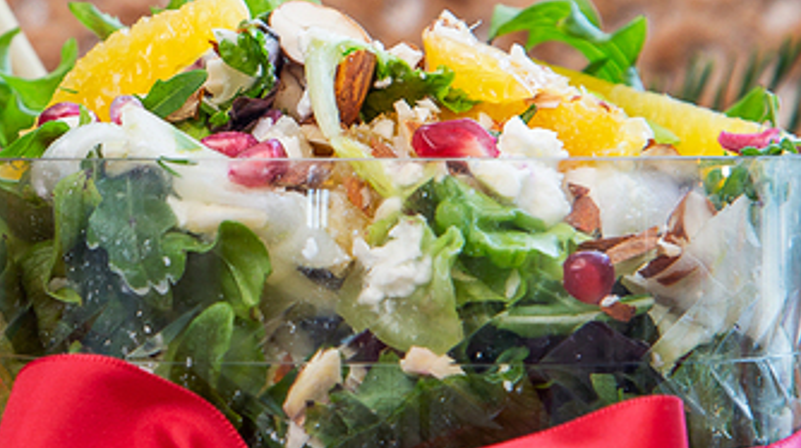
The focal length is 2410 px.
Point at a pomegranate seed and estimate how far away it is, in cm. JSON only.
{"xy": [454, 140], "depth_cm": 37.5}
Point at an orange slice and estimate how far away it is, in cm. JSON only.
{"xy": [672, 116], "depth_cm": 42.2}
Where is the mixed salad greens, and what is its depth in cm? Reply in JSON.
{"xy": [363, 370], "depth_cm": 36.7}
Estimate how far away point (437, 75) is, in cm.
38.6
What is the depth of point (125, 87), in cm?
40.4
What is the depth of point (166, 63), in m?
0.402
